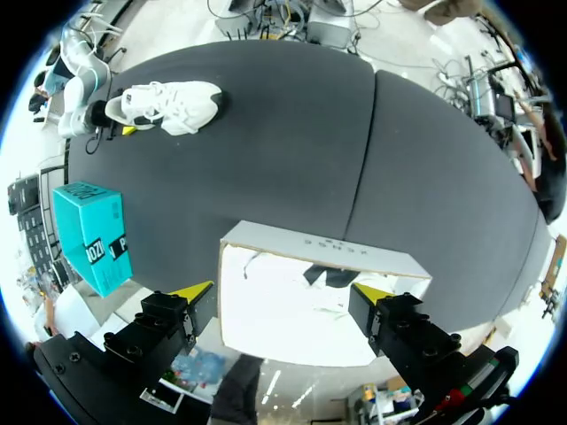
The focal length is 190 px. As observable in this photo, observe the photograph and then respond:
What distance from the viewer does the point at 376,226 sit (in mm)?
340

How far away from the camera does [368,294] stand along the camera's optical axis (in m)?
0.09

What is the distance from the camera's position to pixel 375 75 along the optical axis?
26.1 cm

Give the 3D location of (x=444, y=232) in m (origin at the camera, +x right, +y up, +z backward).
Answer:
(0.383, -0.036, -0.324)

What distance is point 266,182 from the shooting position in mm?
341

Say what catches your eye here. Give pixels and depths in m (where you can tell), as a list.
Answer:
- teal box (89, 235)
- sneaker (169, 104): 0.241 m

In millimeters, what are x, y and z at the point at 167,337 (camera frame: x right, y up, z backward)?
(-44, -46, -50)

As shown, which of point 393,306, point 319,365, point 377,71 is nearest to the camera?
point 393,306

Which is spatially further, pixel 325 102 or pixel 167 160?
pixel 167 160

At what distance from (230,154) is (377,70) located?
1.154 feet

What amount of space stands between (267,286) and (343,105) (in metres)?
0.35

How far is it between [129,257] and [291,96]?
63.6 centimetres

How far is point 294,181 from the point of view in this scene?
0.34 metres

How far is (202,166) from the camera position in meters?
0.34

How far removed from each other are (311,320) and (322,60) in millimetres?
498

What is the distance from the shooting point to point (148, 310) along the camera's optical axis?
0.06 metres

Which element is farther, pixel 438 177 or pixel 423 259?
pixel 423 259

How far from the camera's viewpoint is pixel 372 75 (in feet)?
0.86
